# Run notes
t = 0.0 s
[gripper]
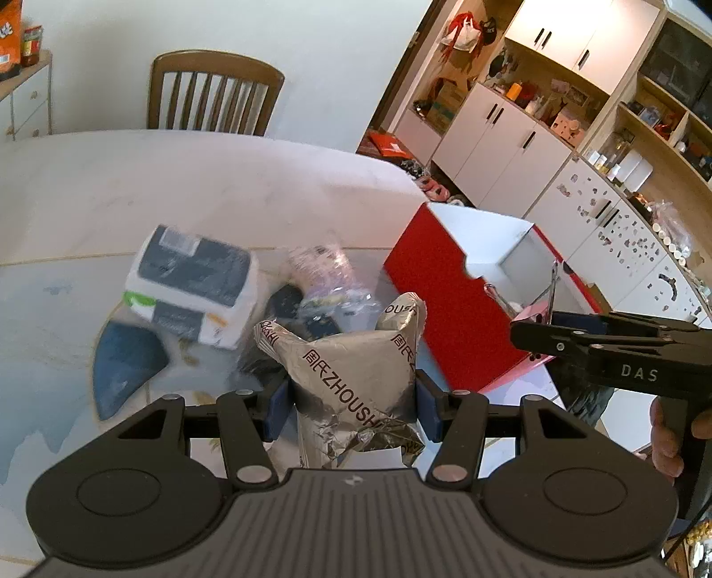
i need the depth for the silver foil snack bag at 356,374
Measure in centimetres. The depth is 12.7 cm.
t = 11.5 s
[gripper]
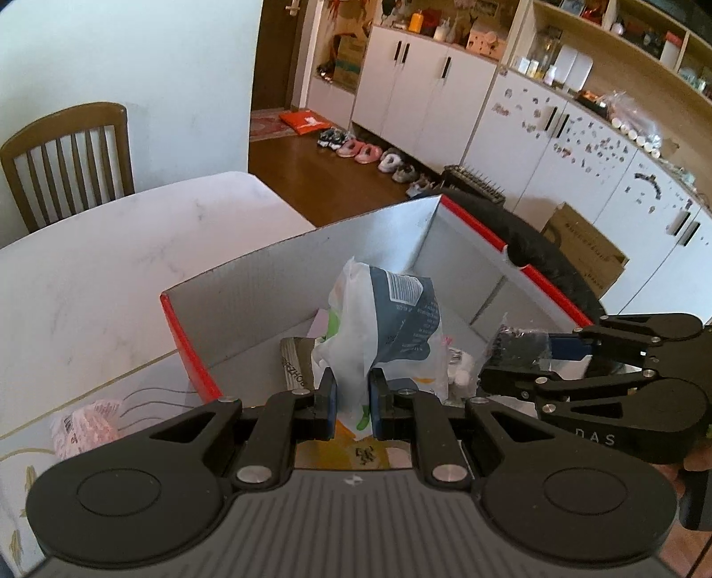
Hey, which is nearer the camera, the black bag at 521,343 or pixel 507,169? I'd say the black bag at 521,343.
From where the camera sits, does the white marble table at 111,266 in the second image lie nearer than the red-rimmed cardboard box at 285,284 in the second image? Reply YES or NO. NO
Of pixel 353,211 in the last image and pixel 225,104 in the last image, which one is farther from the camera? Pixel 353,211 in the last image is the farther one.
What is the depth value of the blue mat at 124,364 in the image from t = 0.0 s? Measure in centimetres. Depth: 22.7 cm.
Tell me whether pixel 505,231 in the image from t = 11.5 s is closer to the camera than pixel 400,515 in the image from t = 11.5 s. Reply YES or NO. NO
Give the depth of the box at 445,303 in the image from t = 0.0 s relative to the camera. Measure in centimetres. The depth is 35.0 cm.
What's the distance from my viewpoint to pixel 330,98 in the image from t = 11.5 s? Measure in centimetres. It's roughly 236.6 cm from the lens.
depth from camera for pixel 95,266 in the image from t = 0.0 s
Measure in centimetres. Its depth is about 26.6 cm.
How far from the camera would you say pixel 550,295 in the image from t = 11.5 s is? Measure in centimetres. The camera is 26.5 cm from pixel 550,295 in the image from t = 11.5 s.
